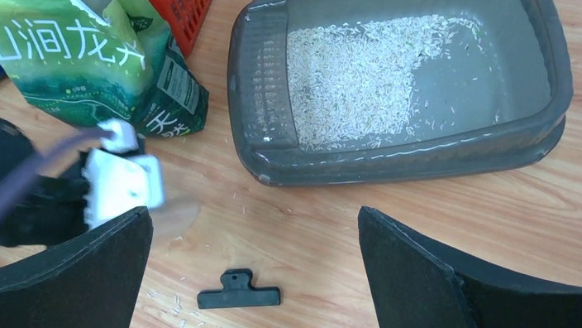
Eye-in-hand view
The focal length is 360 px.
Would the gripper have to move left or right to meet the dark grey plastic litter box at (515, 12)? right
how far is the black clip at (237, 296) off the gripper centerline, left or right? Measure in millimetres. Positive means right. -15
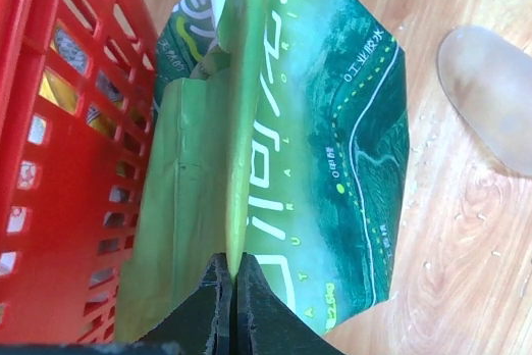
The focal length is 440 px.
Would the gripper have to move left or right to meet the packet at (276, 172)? right
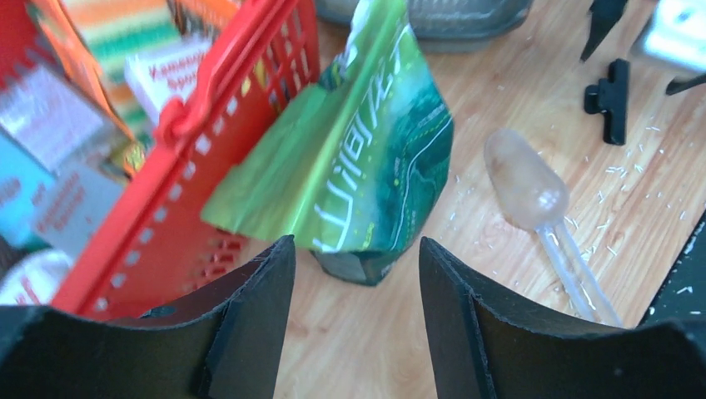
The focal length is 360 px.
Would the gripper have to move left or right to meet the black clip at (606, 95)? right
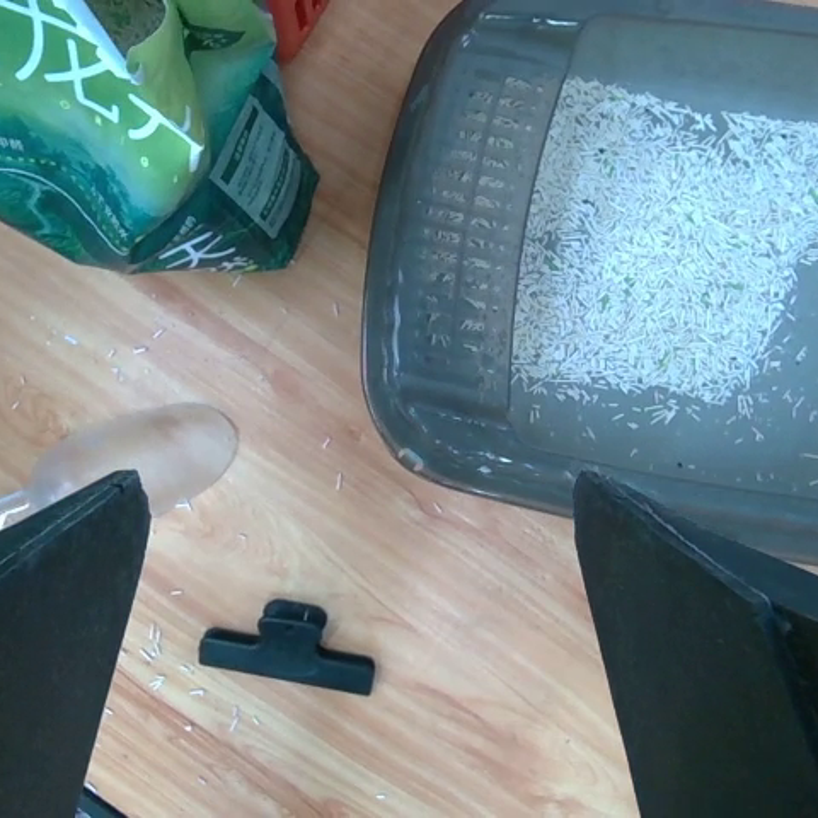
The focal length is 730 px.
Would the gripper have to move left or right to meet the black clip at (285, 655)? left
